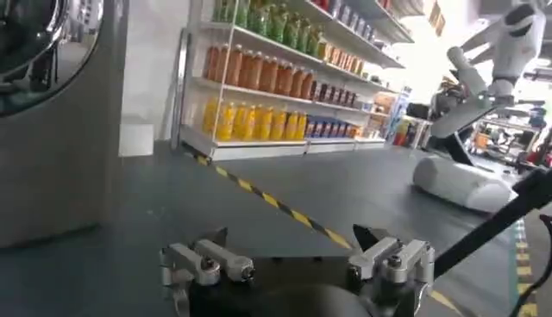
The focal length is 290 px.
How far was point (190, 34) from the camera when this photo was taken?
5.517ft

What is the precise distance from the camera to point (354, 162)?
2.661 metres

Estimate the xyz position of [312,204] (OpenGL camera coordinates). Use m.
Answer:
(0.160, -0.195, -1.382)

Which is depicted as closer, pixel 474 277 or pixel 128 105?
pixel 474 277

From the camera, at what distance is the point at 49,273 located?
61.2 centimetres

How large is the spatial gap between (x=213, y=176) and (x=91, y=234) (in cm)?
71.1

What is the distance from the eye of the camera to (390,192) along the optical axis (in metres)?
1.935

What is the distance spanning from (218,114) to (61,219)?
107.3cm

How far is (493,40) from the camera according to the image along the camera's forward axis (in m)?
1.739

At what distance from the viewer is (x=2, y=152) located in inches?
22.86

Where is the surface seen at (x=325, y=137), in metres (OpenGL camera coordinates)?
(0.447, 0.259, -2.776)

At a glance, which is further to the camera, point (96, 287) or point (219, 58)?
point (219, 58)

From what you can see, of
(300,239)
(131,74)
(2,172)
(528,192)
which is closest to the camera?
(528,192)

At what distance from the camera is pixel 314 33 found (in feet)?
6.676

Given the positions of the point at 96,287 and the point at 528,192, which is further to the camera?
the point at 96,287

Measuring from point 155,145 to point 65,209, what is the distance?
1.043 metres

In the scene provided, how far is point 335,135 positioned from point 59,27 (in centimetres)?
256.4

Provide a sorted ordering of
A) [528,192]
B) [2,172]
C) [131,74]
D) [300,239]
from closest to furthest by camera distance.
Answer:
[528,192]
[2,172]
[300,239]
[131,74]

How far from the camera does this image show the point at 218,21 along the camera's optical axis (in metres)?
1.625

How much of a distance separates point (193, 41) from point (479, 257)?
186.1cm

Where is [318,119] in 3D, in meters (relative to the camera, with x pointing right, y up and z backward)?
(0.359, 0.410, -2.621)

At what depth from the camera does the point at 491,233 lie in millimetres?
373

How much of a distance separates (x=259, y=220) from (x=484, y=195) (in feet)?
5.088
